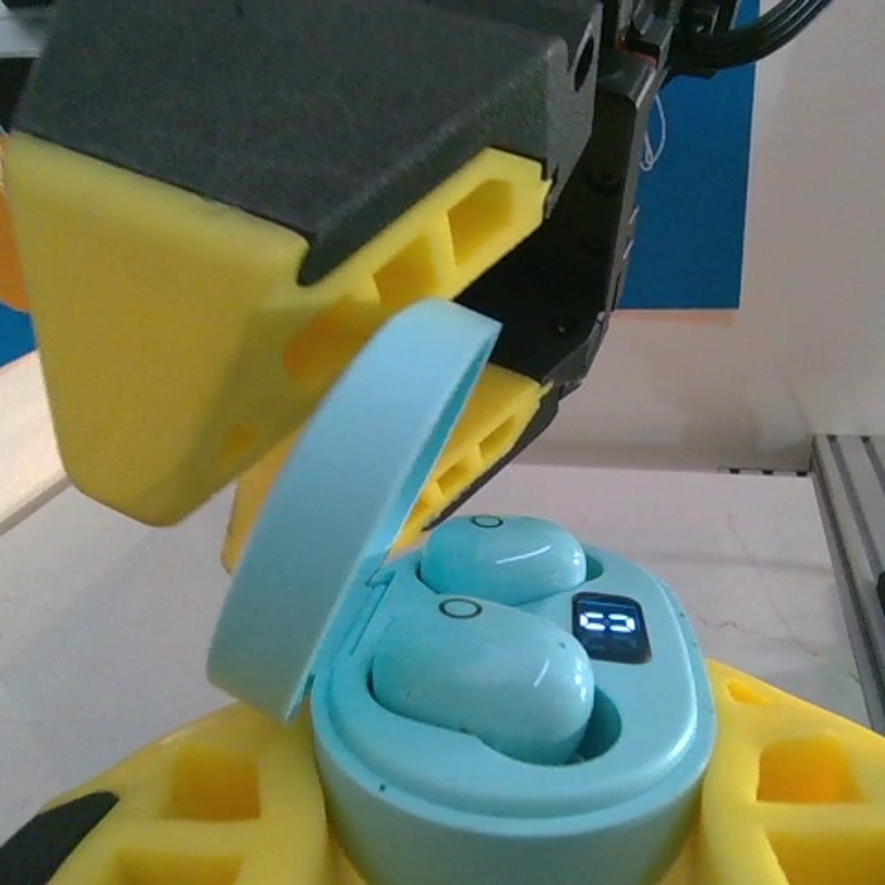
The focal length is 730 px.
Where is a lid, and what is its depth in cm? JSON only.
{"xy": [343, 498], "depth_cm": 5.8}
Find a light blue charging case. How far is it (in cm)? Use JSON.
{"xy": [524, 784], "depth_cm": 5.5}
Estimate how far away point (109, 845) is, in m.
0.06
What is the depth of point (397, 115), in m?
0.07
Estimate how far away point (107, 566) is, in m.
0.59
